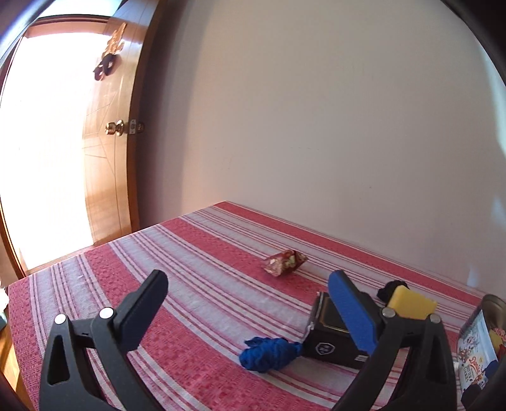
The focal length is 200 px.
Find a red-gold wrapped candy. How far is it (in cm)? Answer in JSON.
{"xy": [285, 262], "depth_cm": 26.5}
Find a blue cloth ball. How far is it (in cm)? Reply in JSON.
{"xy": [269, 354], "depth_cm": 13.2}
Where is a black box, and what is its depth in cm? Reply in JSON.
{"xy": [332, 341], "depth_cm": 13.4}
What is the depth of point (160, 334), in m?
0.156
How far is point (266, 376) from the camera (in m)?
0.131
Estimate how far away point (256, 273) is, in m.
0.275
